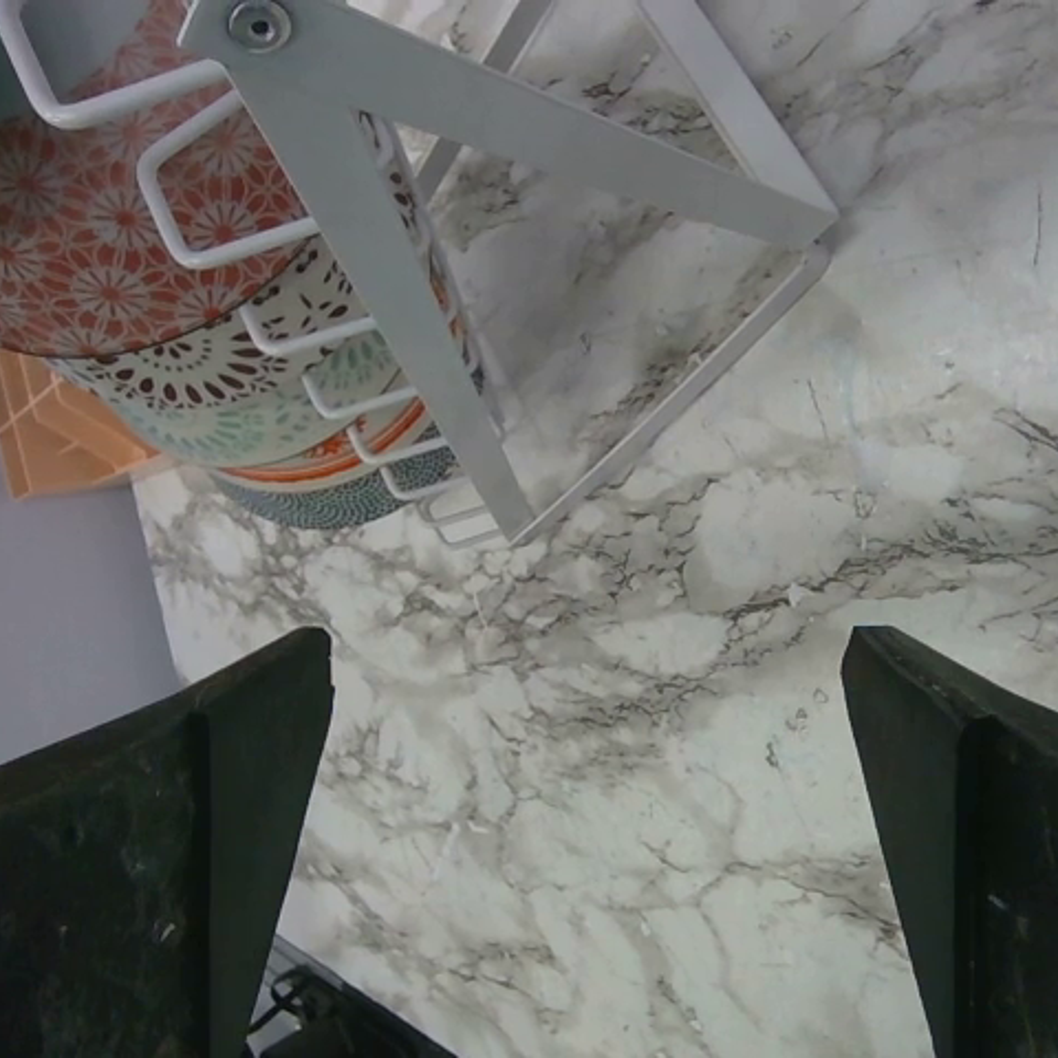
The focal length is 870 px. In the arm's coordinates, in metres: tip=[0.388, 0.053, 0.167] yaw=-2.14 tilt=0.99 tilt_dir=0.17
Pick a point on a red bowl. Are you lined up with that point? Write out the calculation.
Red bowl: pixel (58, 265)
Spot straight below the gripper: (969, 517)
Offset right in the image ≈ -0.097 m
Offset up in the image ≈ 0.065 m
Image right, in the arm's axes = (cos(yaw), sin(yaw)) = (cos(-2.14), sin(-2.14)) = (-0.539, -0.842)
Image up, in the arm's axes = (-sin(yaw), cos(yaw)) = (0.842, -0.539)
Move = offset right × image right + offset up × image up = -0.097 × (-0.539, -0.842) + 0.065 × (0.842, -0.539) = (0.107, 0.047) m
Goal = tip + move = (0.388, 0.053) + (0.107, 0.047) = (0.495, 0.100) m
Length of the move = √(0.107² + 0.047²) = 0.117 m
Lined up (within 0.02 m)? 0.117 ≥ 0.02, so no
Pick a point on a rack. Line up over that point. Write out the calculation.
Rack: pixel (318, 67)
Spot straight below the gripper: (969, 517)
Offset right in the image ≈ -0.019 m
Offset up in the image ≈ 0.087 m
Image right, in the arm's axes = (cos(yaw), sin(yaw)) = (cos(-2.14), sin(-2.14)) = (-0.539, -0.842)
Image up, in the arm's axes = (-sin(yaw), cos(yaw)) = (0.842, -0.539)
Move = offset right × image right + offset up × image up = -0.019 × (-0.539, -0.842) + 0.087 × (0.842, -0.539) = (0.083, -0.031) m
Goal = tip + move = (0.388, 0.053) + (0.083, -0.031) = (0.471, 0.022) m
Length of the move = √(0.083² + (-0.031)²) = 0.089 m
Already lined up (within 0.02 m)? 0.089 ≥ 0.02, so no
